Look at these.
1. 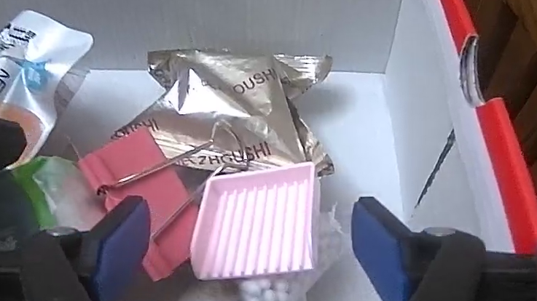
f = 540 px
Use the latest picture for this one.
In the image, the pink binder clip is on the left.
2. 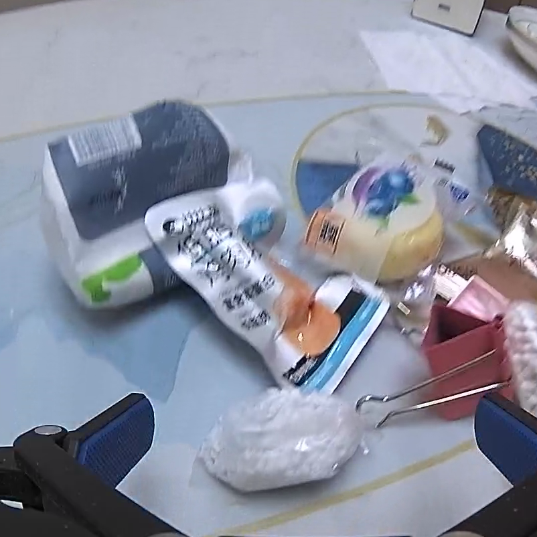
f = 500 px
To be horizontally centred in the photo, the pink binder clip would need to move left.
